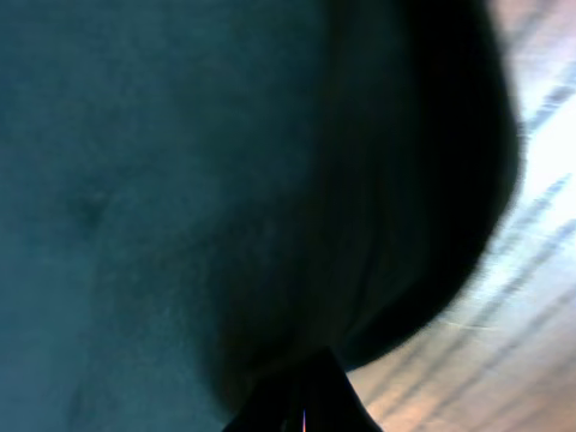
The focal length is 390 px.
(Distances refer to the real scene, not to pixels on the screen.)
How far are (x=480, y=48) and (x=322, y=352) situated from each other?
6.4 centimetres

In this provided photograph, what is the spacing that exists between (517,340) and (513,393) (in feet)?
0.062

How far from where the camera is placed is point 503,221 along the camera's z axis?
0.259 ft

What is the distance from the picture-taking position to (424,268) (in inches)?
3.50

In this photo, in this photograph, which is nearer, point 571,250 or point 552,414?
point 571,250

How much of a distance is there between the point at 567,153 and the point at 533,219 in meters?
0.014

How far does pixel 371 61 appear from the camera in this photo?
0.071 m

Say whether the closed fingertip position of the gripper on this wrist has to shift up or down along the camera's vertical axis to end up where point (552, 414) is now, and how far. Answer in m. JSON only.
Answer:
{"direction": "down", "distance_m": 0.019}

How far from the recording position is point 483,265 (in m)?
0.085

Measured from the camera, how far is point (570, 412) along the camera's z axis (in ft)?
0.324

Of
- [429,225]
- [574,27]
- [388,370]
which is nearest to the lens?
[574,27]

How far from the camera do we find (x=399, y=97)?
7.3 centimetres

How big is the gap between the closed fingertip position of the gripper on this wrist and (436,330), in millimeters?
34

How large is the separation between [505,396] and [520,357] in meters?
0.015

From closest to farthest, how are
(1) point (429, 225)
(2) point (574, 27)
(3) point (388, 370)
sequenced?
(2) point (574, 27) < (1) point (429, 225) < (3) point (388, 370)

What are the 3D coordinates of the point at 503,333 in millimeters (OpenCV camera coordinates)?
(52, 28, 92)

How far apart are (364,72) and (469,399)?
0.300 feet

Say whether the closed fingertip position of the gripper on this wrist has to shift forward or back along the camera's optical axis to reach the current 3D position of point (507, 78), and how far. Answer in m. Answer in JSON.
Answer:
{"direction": "back", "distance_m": 0.028}

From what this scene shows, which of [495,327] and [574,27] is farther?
[495,327]

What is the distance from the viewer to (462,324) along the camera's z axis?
9.4 cm

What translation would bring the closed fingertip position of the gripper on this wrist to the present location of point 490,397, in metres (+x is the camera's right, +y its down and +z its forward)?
(0.051, 0.015, 0.008)

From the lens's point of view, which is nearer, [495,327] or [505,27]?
[505,27]

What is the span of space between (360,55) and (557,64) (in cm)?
3.3

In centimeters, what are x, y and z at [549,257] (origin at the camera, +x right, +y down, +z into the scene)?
(5.5, 0.9, 8.0)

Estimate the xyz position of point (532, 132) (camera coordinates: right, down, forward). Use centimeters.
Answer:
(4.5, -1.5, 7.0)

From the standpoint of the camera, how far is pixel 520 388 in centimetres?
9.9

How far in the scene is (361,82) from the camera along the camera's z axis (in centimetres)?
7.3
